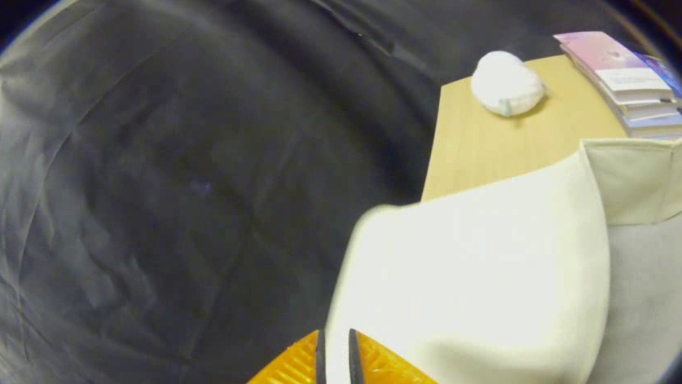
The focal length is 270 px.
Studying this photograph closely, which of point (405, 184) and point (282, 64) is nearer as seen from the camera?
point (282, 64)

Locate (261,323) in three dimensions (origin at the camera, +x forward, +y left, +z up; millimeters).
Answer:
(424, 151, -275)

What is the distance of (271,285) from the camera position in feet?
1.49

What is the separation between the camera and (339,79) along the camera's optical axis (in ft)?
1.90

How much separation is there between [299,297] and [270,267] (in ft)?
0.32

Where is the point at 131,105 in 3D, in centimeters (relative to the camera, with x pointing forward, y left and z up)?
(31.8, 33.8, 18.4)

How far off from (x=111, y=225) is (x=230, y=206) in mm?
208

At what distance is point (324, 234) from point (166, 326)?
36.2 centimetres

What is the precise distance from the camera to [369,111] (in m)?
0.62

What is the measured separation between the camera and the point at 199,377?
31.5 cm

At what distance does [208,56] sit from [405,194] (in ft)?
1.87

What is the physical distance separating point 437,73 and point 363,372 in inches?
33.69

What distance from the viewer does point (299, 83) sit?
0.52m

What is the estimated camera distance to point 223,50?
0.42 meters

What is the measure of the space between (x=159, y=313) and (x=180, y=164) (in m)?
0.28

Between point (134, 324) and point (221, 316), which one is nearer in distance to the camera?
point (134, 324)

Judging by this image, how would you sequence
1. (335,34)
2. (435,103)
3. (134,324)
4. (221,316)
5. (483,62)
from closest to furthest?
(134,324) < (221,316) < (483,62) < (335,34) < (435,103)

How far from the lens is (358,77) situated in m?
0.61

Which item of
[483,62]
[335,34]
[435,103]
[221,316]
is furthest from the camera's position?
[435,103]

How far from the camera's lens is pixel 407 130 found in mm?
682

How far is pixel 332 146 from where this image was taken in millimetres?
552

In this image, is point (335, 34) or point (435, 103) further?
point (435, 103)

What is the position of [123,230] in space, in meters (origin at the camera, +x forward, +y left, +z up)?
(0.300, 0.326, -0.049)
